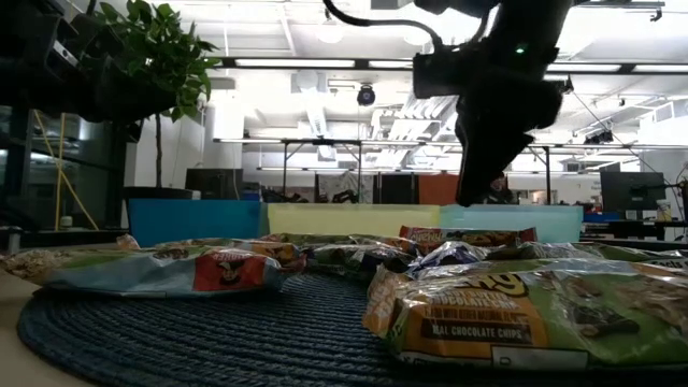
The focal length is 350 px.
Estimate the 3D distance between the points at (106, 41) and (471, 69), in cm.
40.8
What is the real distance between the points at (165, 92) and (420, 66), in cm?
28.5
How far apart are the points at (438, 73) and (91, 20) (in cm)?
38.3
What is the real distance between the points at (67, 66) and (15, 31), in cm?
10.1
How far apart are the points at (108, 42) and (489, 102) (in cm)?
43.1
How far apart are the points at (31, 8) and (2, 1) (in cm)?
2.3
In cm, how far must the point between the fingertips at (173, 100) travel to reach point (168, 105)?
0.9
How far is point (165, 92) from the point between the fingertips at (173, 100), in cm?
1.2
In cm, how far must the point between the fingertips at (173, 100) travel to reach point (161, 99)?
1.3
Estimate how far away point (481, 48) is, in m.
0.30
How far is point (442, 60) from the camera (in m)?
0.29
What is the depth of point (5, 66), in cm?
36.3
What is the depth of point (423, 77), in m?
0.31
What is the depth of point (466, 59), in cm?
30.0
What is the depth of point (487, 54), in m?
0.29
